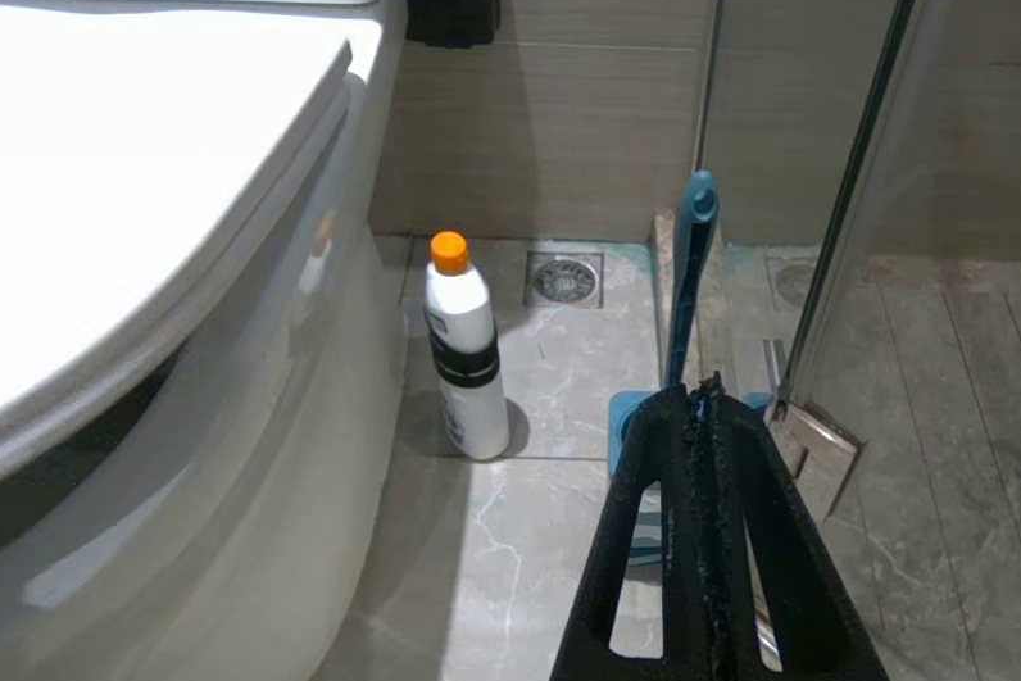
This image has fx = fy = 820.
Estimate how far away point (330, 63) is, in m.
0.553
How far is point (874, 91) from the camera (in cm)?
37.7
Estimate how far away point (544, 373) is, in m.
0.975
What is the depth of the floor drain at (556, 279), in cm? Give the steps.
Actual size ≈ 9.3 cm
Edges: (529, 279), (600, 281)
Size in the image = √((600 − 529)² + (281 − 279)²) = 71 px
Depth = focal length × actual size / size in the image = 820 × 9.3 / 71 = 107.4 cm
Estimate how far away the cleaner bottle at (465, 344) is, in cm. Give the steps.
Actual size ≈ 6.0 cm
Edges: (432, 350), (495, 340)
Size in the image = √((495 − 432)² + (350 − 340)²) = 64 px
Depth = focal length × actual size / size in the image = 820 × 6.0 / 64 = 76.9 cm
